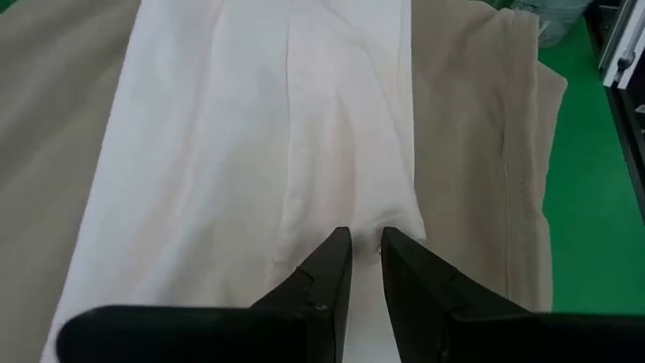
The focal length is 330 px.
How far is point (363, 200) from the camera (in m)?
0.115
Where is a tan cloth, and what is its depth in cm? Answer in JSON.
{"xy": [485, 86], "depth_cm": 14.8}
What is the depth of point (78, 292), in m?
0.103
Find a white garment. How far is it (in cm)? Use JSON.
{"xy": [256, 157], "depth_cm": 12.6}
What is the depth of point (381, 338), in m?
0.109
